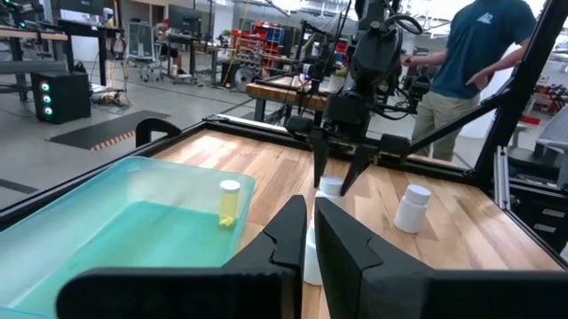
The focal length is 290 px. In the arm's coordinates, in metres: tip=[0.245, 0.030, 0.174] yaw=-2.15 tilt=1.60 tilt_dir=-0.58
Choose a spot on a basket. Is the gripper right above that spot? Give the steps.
Basket: pixel (133, 221)
Where the gripper would land: below the picture
Error right in the picture ≈ -0.191 m
Error up in the picture ≈ 0.239 m
Picture right, in the arm's axes = (cos(yaw), sin(yaw)) = (cos(-2.15), sin(-2.15)) = (-0.547, -0.837)
Picture up, in the arm's axes = (-sin(yaw), cos(yaw)) = (0.837, -0.547)
Move = error right × picture right + error up × picture up = -0.191 × (-0.547, -0.837) + 0.239 × (0.837, -0.547) = (0.305, 0.029) m
Goal = tip + move = (0.245, 0.030) + (0.305, 0.029) = (0.550, 0.059) m
Distance to move = √(0.305² + 0.029²) = 0.306 m
Lined up (within 0.02 m)? 0.306 ≥ 0.02, so no
